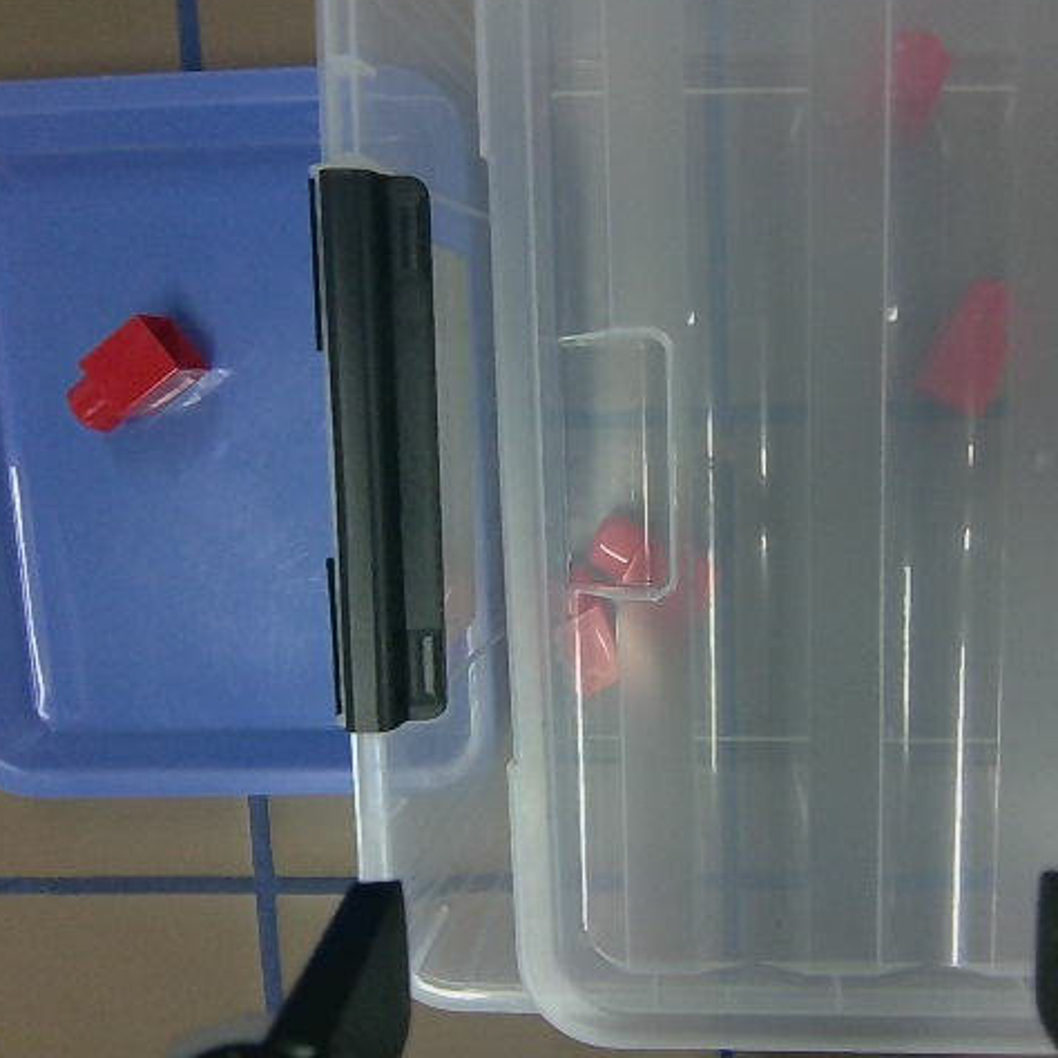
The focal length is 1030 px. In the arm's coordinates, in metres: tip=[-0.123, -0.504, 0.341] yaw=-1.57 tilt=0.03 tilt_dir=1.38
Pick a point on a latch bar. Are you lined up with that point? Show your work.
Latch bar: at (387, 512)
Where the gripper would land: (689, 573)
Error right in the image ≈ -0.094 m
Error up in the image ≈ 0.047 m
Image right, in the arm's axes = (cos(yaw), sin(yaw)) = (cos(-1.57), sin(-1.57)) = (0.001, -1.000)
Image up, in the arm's axes = (-sin(yaw), cos(yaw)) = (1.000, 0.001)
Move = error right × image right + error up × image up = -0.094 × (0.001, -1.000) + 0.047 × (1.000, 0.001) = (0.047, 0.094) m
New position = tip + move = (-0.123, -0.504) + (0.047, 0.094) = (-0.076, -0.410) m
Distance to move = √(0.047² + 0.094²) = 0.105 m
Lined up (within 0.02 m)? 0.105 ≥ 0.02, so no
